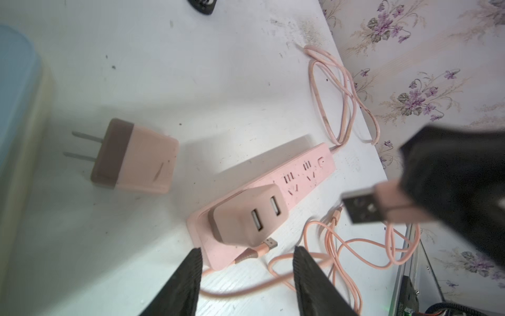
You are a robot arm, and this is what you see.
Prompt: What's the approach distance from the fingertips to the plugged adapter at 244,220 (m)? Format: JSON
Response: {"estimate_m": 0.015}

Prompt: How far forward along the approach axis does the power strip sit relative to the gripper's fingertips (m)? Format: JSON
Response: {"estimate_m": 0.129}

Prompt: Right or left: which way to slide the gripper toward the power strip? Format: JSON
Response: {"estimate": "right"}

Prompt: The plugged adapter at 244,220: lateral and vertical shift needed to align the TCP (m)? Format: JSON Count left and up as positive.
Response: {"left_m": 0.003, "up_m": 0.009}

